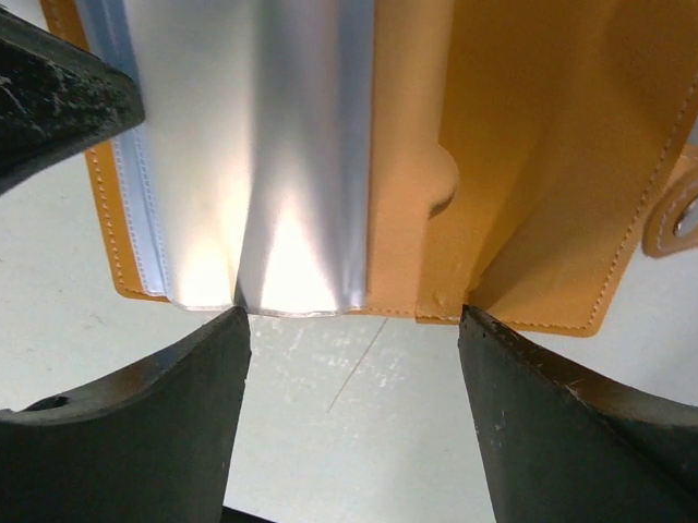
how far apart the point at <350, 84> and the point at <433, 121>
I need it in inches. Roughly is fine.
1 inch
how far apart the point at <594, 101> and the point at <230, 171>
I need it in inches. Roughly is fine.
4 inches
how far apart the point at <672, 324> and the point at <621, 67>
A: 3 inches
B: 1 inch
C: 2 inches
A
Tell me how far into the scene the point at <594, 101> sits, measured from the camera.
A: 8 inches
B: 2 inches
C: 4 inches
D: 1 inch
C
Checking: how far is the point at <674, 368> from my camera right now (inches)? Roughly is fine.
6 inches
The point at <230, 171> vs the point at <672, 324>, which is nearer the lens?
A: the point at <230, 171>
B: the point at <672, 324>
A
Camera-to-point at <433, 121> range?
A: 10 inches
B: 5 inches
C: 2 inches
B
